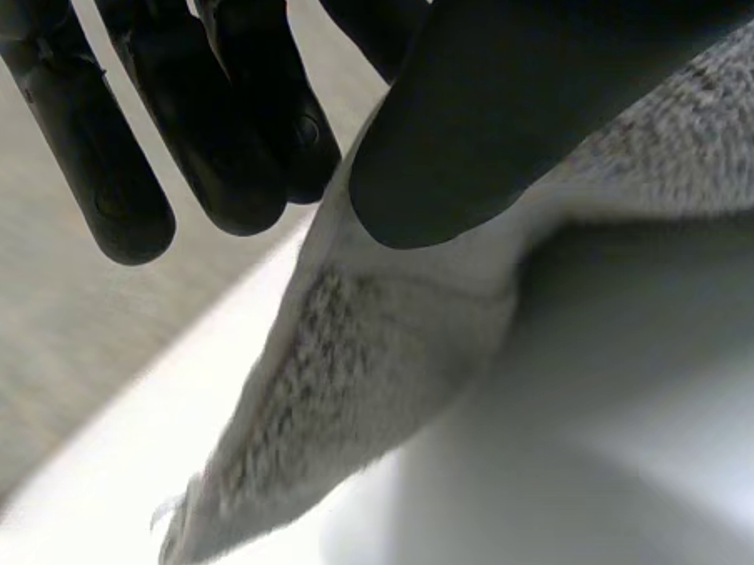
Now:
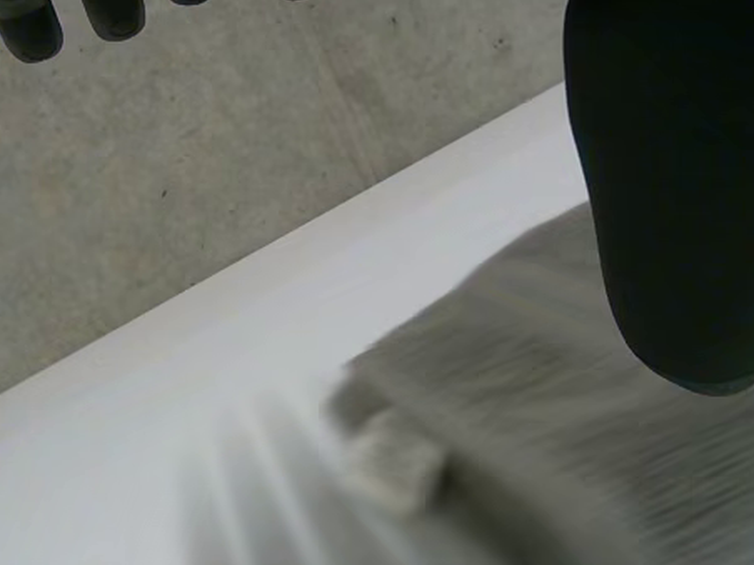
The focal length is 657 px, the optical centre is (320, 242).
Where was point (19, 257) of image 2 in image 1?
[66, 287]
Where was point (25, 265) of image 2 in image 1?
[75, 293]
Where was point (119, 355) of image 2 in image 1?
[194, 360]
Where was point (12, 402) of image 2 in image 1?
[97, 433]
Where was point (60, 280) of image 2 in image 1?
[113, 300]
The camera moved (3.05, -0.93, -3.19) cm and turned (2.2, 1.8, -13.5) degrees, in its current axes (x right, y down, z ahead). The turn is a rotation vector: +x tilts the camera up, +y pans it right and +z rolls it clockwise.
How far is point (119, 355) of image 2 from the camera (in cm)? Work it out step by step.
Match in image 1: (194, 360)
Lens distortion: small
Without the rotation = (194, 360) rotated by (-2.2, -1.8, 13.5) degrees = (144, 351)
Disparity in x = 144 - 119 = 25 px
Pixels from centre = 144 - 320 = -176 px
Depth = (focal length * move right - pixels from centre * move ahead) / disparity = (657 * 3.05 - (-176) * (-3.19)) / 25 = (2003.85 - 561.44) / 25 = 1442.41 / 25 = 57.7 cm
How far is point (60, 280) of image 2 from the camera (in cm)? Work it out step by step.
Match in image 1: (113, 300)
Lens distortion: small
Without the rotation = (113, 300) rotated by (-2.2, -1.8, 13.5) degrees = (79, 273)
Disparity in x = 79 - 60 = 19 px
Pixels from centre = 79 - 320 = -241 px
Depth = (focal length * move right - pixels from centre * move ahead) / disparity = (657 * 3.05 - (-241) * (-3.19)) / 19 = (2003.85 - 768.79) / 19 = 1235.06 / 19 = 65.0 cm
